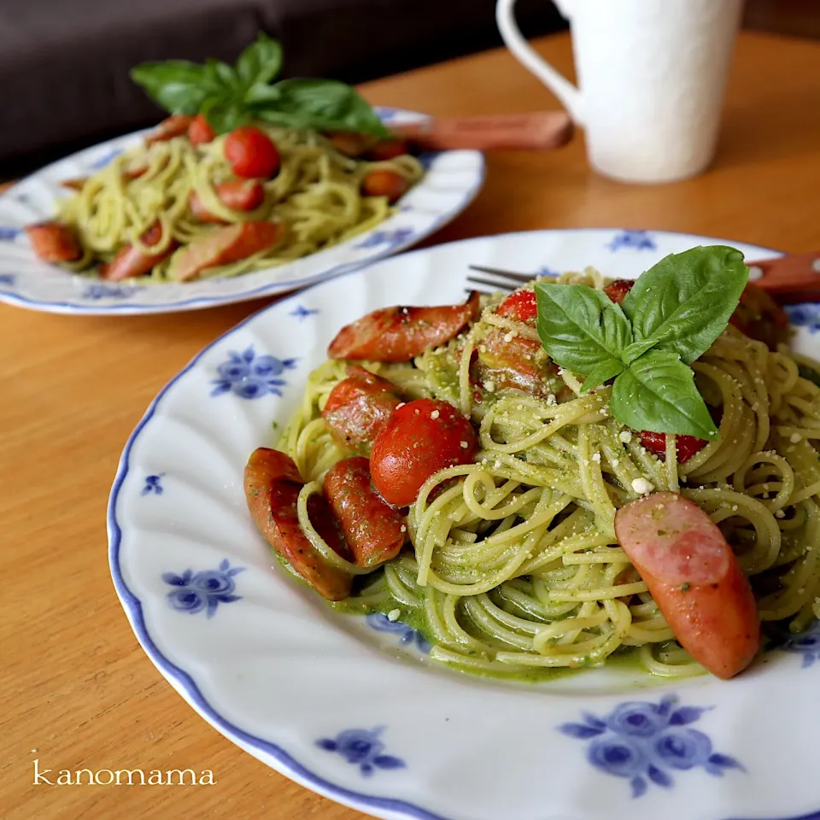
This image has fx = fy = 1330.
### What depth would a depth sensor at the camera report for the basil sprig near [254, 93]? I need it in centimeters. Format: JSON
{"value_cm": 52.4}

### What depth would a depth sensor at the camera report for the sliced sausage near [692, 580]? I need it in centimeters. Format: JSON
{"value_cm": 28.4}

### What depth would a depth sensor at the camera report for the browned sausage slice near [402, 331]? I need it in centimeters. Format: JSON
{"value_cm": 37.3}

